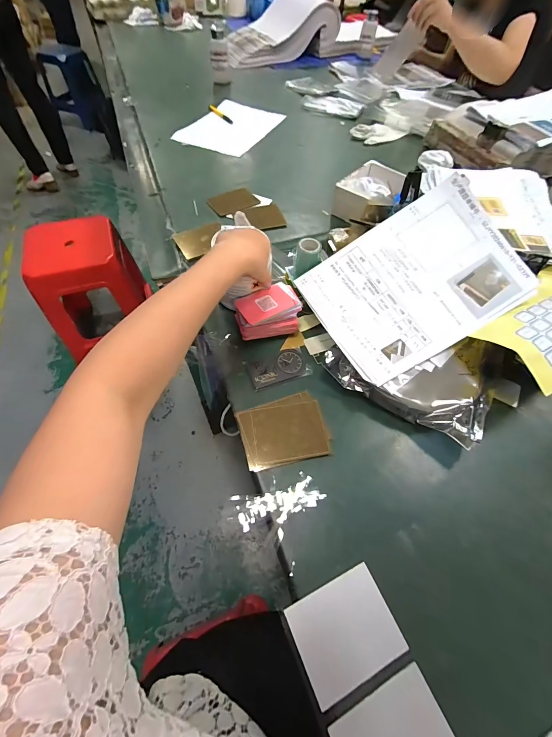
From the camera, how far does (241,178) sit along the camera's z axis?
79.5 centimetres

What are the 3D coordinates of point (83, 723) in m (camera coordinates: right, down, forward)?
(-0.077, 0.142, 0.121)

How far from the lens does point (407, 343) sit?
434 mm

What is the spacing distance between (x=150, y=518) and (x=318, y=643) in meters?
0.873

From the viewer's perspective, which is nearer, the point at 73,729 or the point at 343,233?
the point at 73,729

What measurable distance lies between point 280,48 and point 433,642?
5.593ft

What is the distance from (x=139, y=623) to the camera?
0.852 m

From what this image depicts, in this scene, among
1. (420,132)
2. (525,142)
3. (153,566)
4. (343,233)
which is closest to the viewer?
(343,233)

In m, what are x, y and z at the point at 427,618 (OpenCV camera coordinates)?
(0.156, 0.258, 0.313)

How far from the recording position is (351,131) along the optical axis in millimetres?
836

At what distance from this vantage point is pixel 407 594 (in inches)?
12.76

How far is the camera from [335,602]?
318 millimetres

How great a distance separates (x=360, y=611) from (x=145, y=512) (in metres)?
0.907

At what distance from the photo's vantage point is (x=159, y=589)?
2.943 ft

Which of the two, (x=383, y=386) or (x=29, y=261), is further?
(x=29, y=261)

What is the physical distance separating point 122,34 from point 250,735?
2.312m

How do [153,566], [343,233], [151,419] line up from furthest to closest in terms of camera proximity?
[151,419]
[153,566]
[343,233]

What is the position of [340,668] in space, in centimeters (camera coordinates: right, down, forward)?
(6.2, 28.8, 29.0)

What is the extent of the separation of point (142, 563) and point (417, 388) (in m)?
0.983

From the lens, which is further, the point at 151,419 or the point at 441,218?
the point at 151,419

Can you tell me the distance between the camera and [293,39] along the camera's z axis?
1.125m

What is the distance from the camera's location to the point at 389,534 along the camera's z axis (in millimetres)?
359

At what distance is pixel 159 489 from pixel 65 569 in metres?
1.008
